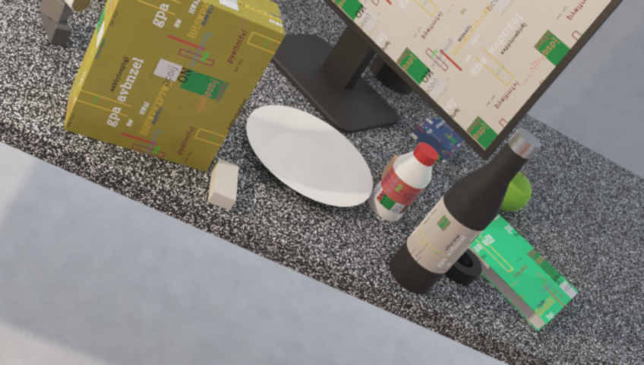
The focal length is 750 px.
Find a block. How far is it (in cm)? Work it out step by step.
Pixel: (223, 184)
Endpoints: (210, 182), (236, 185)
Apparent span = √((236 - 210)² + (185 - 182)²) = 26 px
Real span ≈ 3.0 cm
Distance from the camera = focal length · real span / apparent span = 750 · 3.0 / 26 = 86.5 cm
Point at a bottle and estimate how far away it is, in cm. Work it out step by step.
Pixel: (403, 182)
Endpoints: (379, 214), (431, 146)
Apparent span = √((431 - 379)² + (214 - 146)²) = 86 px
Real span ≈ 11.2 cm
Distance from the camera = focal length · real span / apparent span = 750 · 11.2 / 86 = 97.7 cm
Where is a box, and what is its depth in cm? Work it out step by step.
Pixel: (172, 74)
Endpoints: (90, 42), (252, 90)
Apparent span = √((252 - 90)² + (90 - 42)²) = 169 px
Real span ≈ 17.1 cm
Distance from the camera = focal length · real span / apparent span = 750 · 17.1 / 169 = 75.9 cm
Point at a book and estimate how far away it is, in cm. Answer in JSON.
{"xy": [521, 273], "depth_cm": 102.2}
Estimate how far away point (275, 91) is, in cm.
107.5
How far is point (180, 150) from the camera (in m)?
0.829
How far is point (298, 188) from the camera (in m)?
0.903
